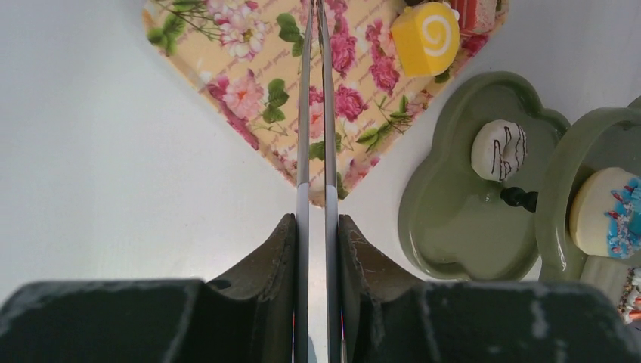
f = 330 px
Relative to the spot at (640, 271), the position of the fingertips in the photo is higher.
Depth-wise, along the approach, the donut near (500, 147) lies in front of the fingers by 17.0 centimeters.
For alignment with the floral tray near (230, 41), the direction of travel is left.
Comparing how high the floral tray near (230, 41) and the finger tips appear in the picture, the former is higher.
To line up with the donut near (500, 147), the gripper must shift right.
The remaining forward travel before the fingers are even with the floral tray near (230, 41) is 16.2 centimeters.
